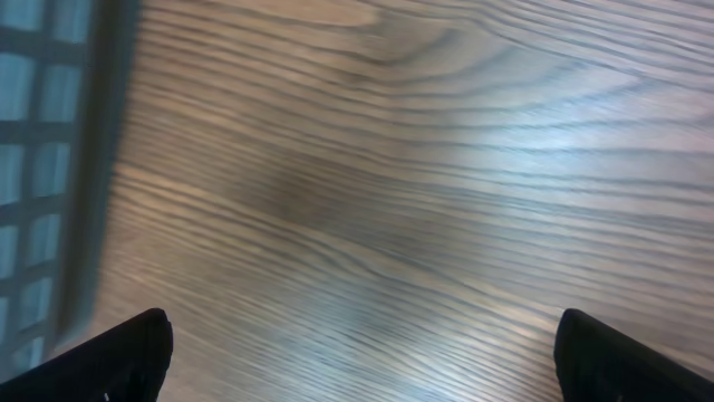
What distance separates pixel (x=362, y=241) from the camera, in millimeters? A rough figure will do.
Answer:
205
Quick one: depth of pixel (x=550, y=145), in millimeters? A rough figure will do.
Answer:
180
Tell me how far it is between pixel (x=553, y=150) and pixel (x=668, y=327). (Unit: millimeters) A rough figure will do.
Answer:
108
depth from camera for pixel (x=668, y=327)
(Unit: millimeters) A rough figure will do.
Answer:
183
What's the distance to pixel (x=288, y=340) from the camera position, in millimeters? A rough figure will do.
Answer:
222
